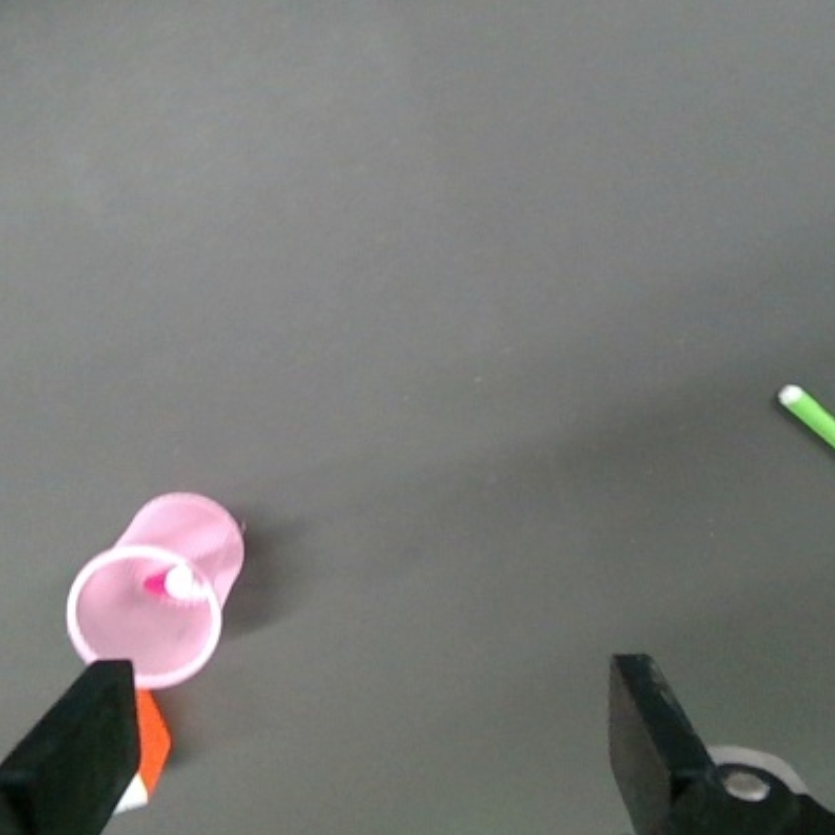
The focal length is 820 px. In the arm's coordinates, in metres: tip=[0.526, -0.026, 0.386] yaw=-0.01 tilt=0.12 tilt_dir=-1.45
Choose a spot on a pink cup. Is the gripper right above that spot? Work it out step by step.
Pink cup: at (184, 543)
Going straight down, the gripper lands at: (401, 371)
Error right in the image ≈ -0.139 m
Error up in the image ≈ -0.097 m
Image right, in the arm's axes = (cos(yaw), sin(yaw)) = (cos(-0.01), sin(-0.01)) = (1.000, -0.010)
Image up, in the arm's axes = (-sin(yaw), cos(yaw)) = (0.010, 1.000)
Move = error right * image right + error up * image up = -0.139 * (1.000, -0.010) + (-0.097) * (0.010, 1.000) = (-0.140, -0.096) m
Target = tip + move = (0.526, -0.026) + (-0.140, -0.096) = (0.386, -0.122) m
Length of the move = sqrt((-0.140)^2 + (-0.096)^2) = 0.170 m
Lined up (within 0.02 m)? 0.170 >= 0.02, so no
